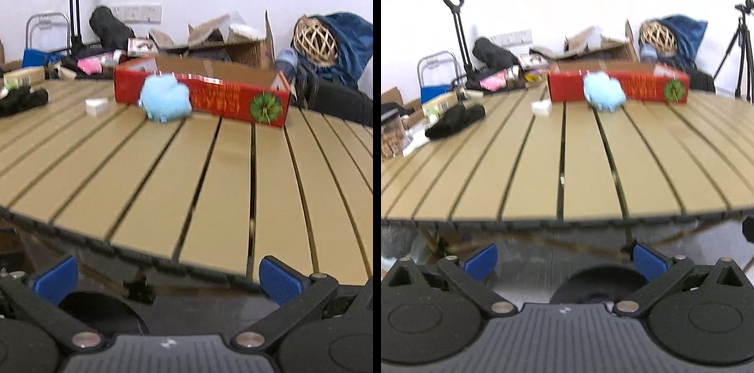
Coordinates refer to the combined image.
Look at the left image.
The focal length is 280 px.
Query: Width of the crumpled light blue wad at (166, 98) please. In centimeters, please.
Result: 8.8 centimeters
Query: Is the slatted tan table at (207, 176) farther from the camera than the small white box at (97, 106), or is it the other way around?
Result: the small white box
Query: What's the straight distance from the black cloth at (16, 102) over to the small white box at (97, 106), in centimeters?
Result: 18.1 centimeters
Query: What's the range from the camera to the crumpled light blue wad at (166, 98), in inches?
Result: 17.4 inches
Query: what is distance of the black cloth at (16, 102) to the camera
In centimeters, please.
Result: 47.9 centimeters
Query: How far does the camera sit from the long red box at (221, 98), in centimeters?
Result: 46.6 centimeters
